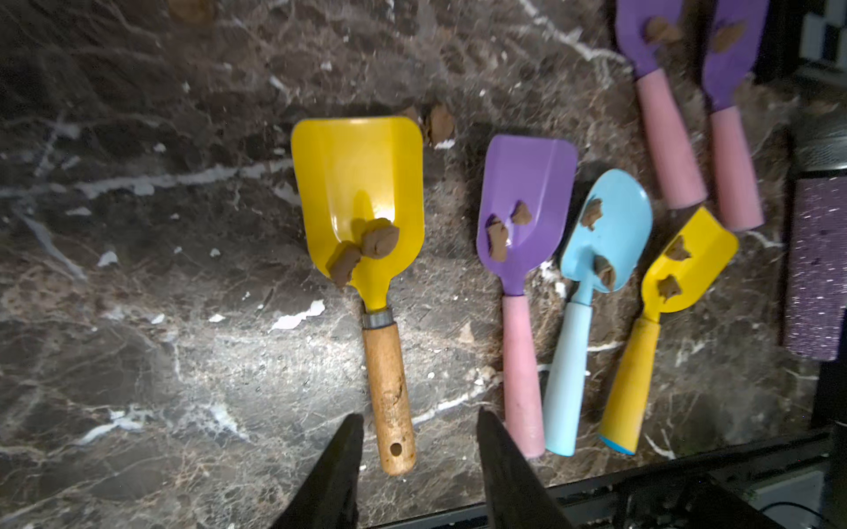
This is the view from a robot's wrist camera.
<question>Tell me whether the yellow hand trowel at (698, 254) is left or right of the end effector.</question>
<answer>right</answer>
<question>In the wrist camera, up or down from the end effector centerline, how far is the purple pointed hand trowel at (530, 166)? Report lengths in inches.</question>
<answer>up by 1.9</answer>
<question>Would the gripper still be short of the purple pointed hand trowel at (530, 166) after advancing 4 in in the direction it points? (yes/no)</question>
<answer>yes</answer>
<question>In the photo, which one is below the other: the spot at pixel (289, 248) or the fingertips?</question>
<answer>the fingertips</answer>
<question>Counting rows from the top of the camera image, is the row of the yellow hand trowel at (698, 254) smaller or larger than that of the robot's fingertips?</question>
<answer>smaller</answer>
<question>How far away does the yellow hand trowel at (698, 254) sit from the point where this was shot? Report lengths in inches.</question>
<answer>10.3</answer>
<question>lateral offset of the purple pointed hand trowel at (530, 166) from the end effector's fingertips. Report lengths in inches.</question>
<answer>right by 3.0</answer>
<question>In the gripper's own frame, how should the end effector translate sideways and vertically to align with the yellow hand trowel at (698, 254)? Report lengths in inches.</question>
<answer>right by 9.8 / down by 1.1</answer>
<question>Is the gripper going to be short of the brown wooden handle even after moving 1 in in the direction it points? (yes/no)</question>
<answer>yes</answer>
